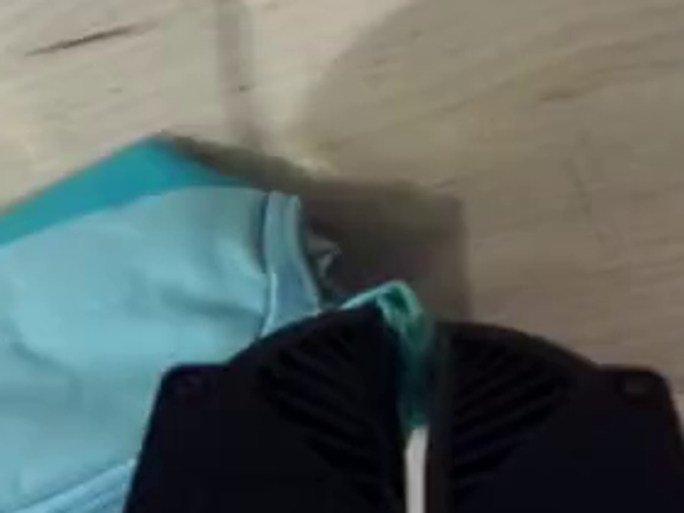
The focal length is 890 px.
the depth at the spot at <675, 120>?
a. 1765 mm b. 444 mm c. 223 mm d. 886 mm
=> c. 223 mm
Where along the depth axis is the spot at <265, 18>, counting from the camera?
a. 233 mm b. 788 mm c. 428 mm
=> a. 233 mm
The spot at <675, 120> from the spot at <150, 240>, distance?
a. 137 mm b. 272 mm
=> a. 137 mm
From where this photo was taken, how far away is the spot at <108, 284>?
a. 107 mm b. 50 mm c. 228 mm
=> c. 228 mm
If I'm looking through this camera, how far away is the spot at <306, 206>?
a. 129 mm b. 921 mm c. 249 mm d. 479 mm
=> c. 249 mm
the depth at the spot at <172, 130>?
a. 139 mm b. 445 mm c. 248 mm
=> c. 248 mm
